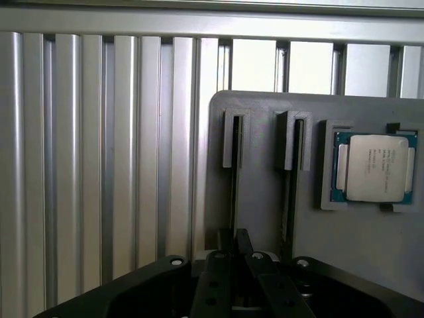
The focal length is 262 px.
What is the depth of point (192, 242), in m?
0.184
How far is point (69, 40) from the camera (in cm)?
17.7
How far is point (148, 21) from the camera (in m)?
0.177
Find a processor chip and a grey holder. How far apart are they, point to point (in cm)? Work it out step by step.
Processor chip: at (374, 167), depth ≈ 16.1 cm
Grey holder: at (265, 109), depth ≈ 17.3 cm
Offset in the image plane ≈ 7.6 cm
Depth offset = 17.3 − 16.1 = 1.2 cm
Distance = √(offset in the image plane² + depth offset²) = √(7.6² + 1.2²) = 7.7 cm
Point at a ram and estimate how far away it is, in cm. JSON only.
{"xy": [235, 192], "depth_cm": 16.1}
